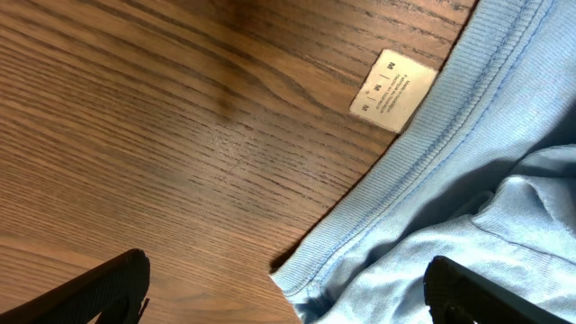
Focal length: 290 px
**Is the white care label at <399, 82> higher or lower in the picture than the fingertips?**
Higher.

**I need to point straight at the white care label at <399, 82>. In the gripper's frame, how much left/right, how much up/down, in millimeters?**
Right: 41 millimeters, then up: 52 millimeters.

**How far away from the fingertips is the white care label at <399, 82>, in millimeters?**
77 millimeters.

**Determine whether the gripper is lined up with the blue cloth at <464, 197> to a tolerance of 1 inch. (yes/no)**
No.

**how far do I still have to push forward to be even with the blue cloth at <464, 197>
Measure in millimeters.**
42 millimeters.

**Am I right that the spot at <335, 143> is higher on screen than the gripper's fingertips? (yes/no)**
Yes.

